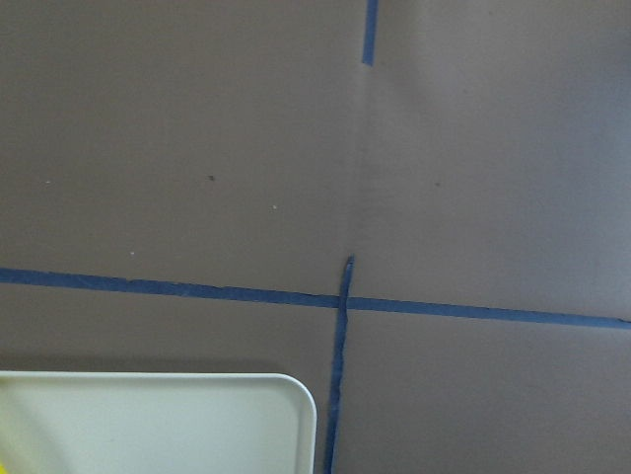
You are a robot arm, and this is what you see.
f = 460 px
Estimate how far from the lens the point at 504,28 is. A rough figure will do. about 443 mm
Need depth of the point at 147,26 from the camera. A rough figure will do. about 353 mm
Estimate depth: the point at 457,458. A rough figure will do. about 393 mm
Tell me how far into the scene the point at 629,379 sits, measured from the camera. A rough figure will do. about 449 mm
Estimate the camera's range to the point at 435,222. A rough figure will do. about 406 mm
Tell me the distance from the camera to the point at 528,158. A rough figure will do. about 438 mm
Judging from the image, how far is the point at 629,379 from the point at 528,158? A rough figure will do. about 240 mm
